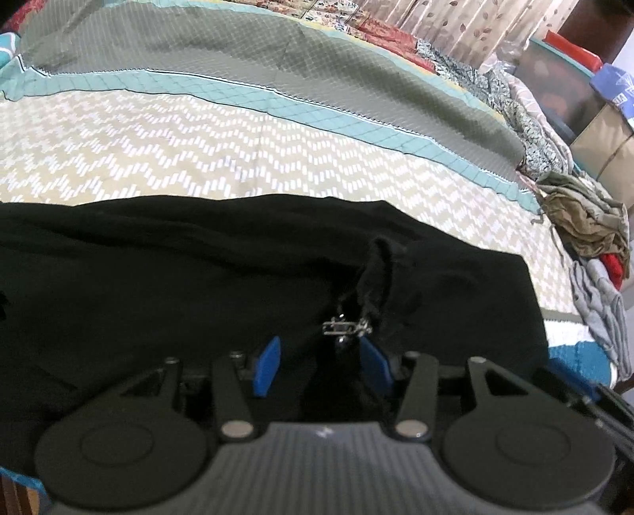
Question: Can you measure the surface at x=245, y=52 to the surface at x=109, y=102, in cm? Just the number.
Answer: 28.9

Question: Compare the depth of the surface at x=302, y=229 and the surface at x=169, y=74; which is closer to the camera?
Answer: surface at x=302, y=229

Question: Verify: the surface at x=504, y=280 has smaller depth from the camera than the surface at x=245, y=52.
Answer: yes

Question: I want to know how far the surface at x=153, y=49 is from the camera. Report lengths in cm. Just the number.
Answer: 36.7

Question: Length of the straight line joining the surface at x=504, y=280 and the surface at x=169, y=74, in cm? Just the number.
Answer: 54.3

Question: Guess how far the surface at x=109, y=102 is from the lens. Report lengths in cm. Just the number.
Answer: 26.6

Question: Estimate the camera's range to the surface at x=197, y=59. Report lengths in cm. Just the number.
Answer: 39.1

